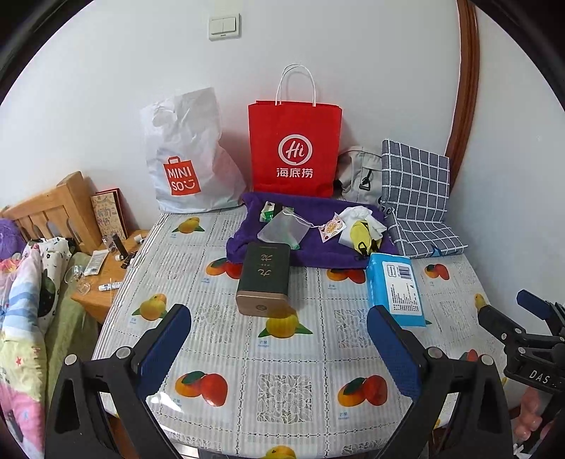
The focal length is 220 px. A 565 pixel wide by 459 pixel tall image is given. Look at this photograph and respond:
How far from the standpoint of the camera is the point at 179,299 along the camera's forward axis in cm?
37.2

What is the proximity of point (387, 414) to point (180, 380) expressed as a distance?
0.32m

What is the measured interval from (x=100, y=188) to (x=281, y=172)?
2.500 feet

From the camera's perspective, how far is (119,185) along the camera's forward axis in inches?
25.96

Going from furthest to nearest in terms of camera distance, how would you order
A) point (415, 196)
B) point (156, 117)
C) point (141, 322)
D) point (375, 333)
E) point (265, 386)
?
1. point (415, 196)
2. point (156, 117)
3. point (141, 322)
4. point (265, 386)
5. point (375, 333)

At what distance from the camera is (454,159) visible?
0.57 m

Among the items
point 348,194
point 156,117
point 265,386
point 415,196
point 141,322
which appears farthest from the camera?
point 348,194

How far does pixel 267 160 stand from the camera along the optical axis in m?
0.53

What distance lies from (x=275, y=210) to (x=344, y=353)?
35.3 centimetres

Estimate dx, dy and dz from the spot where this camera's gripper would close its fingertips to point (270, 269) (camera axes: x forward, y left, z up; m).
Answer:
(0.223, 0.014, -0.006)

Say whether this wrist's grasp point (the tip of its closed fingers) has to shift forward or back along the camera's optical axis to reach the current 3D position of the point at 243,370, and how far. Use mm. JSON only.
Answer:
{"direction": "forward", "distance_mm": 156}

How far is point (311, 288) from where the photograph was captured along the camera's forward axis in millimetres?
404

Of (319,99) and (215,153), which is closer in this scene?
(215,153)

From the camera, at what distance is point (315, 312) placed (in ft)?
1.20

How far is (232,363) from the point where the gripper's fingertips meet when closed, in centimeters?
23.1

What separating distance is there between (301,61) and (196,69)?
0.30m

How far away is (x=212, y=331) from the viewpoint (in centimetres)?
33.0

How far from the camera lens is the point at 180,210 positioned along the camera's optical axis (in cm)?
55.3

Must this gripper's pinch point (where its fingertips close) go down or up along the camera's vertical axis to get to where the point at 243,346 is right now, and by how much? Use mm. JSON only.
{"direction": "down", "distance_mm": 125}

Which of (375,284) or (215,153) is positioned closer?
(375,284)

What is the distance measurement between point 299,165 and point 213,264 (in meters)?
0.33

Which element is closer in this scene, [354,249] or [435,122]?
[354,249]

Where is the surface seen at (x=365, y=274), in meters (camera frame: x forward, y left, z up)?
(0.428, -0.180, -0.061)

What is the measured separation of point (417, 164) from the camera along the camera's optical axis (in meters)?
0.49

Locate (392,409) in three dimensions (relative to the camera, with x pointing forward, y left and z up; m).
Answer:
(0.228, -0.175, -0.254)

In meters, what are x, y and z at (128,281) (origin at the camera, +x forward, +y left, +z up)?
(0.389, 0.331, -0.080)

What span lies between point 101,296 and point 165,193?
1.412 ft
